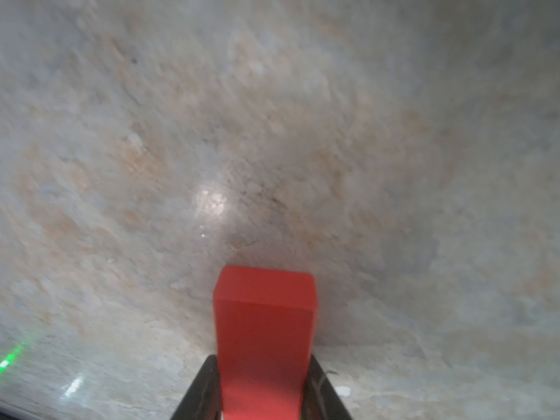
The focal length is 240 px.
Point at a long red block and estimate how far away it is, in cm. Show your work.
Pixel: (264, 301)
Opposite edges: (217, 343), (310, 353)
Span in pixels = √((310 - 217)² + (353 - 343)²) = 94 px
Real span ≈ 2.8 cm
Depth = focal length × real span / span in pixels = 240 × 2.8 / 94 = 7.1 cm
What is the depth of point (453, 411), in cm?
9.8
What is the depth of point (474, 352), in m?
0.08
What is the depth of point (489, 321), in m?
0.08
